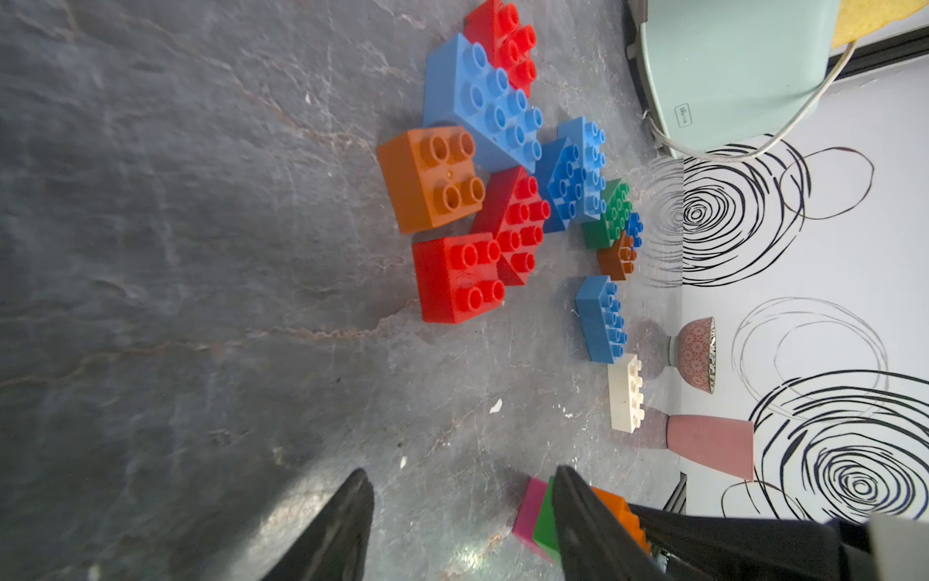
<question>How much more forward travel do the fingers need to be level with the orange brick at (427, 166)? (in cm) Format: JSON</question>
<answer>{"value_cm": 5.9}</answer>
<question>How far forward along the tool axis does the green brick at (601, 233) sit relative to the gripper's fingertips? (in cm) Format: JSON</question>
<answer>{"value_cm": 19.6}</answer>
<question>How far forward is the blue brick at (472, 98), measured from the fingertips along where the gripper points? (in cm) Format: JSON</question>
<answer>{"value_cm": 8.4}</answer>
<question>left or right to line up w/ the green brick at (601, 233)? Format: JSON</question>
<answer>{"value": "right"}</answer>
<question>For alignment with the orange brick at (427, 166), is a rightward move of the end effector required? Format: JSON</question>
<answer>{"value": false}</answer>
